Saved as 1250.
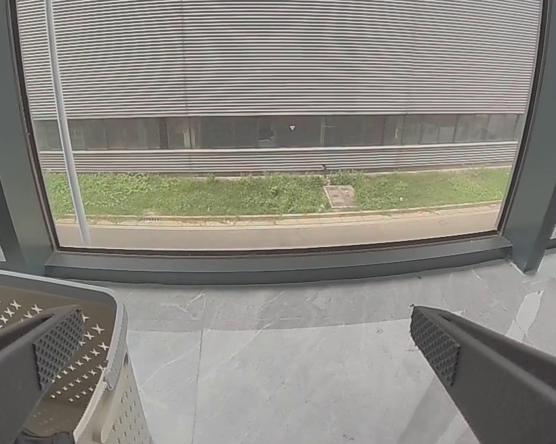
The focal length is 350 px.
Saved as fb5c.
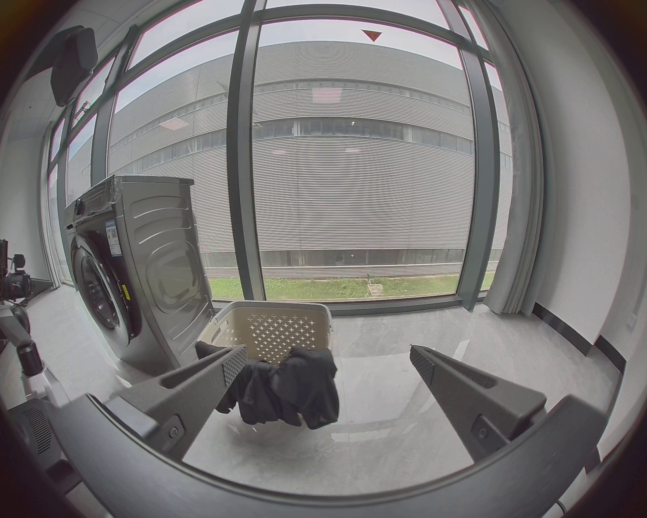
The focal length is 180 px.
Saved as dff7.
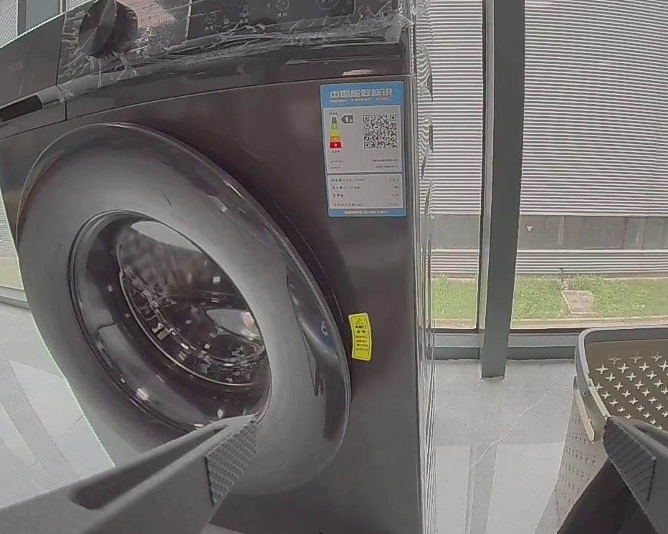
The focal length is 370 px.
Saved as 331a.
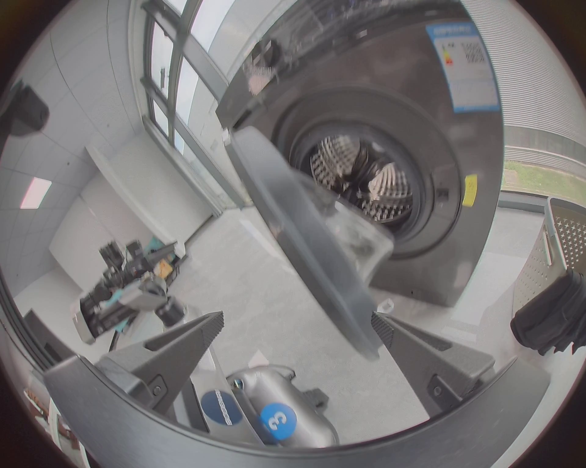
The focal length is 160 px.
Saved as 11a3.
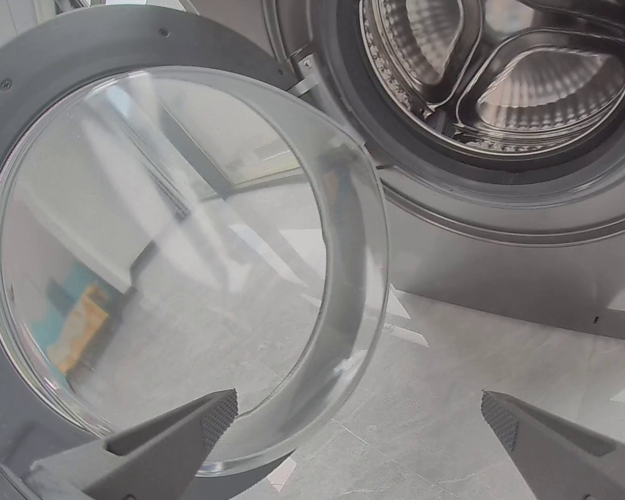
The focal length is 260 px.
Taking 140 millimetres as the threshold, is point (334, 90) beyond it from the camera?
Yes.
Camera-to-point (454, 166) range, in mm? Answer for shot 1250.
Roughly 967 millimetres.
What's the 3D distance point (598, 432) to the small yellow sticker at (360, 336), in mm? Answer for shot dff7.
Somewhere around 321 millimetres.
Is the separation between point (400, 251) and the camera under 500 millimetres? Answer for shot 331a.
Yes.
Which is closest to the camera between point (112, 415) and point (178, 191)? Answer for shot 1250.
Looks like point (112, 415).
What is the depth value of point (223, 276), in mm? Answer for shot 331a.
Estimated at 1363 millimetres.
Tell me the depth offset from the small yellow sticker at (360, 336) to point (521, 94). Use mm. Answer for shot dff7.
Estimated 278 millimetres.
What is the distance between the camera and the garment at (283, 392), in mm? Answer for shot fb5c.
It's 324 millimetres away.
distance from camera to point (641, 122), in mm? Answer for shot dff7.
677 millimetres, roughly.
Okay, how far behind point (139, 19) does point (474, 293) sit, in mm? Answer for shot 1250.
Looks like 307 millimetres.
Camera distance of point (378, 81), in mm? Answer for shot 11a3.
Approximately 276 millimetres.
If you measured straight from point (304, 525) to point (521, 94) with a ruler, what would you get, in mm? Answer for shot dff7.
Best guess: 878 millimetres.
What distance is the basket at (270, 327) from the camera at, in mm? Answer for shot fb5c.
I'd estimate 623 millimetres.
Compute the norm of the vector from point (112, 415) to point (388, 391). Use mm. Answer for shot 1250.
559 millimetres
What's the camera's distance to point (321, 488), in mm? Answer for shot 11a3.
Somewhere near 403 millimetres.
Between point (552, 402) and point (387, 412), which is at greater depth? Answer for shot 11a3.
The more distant is point (387, 412).
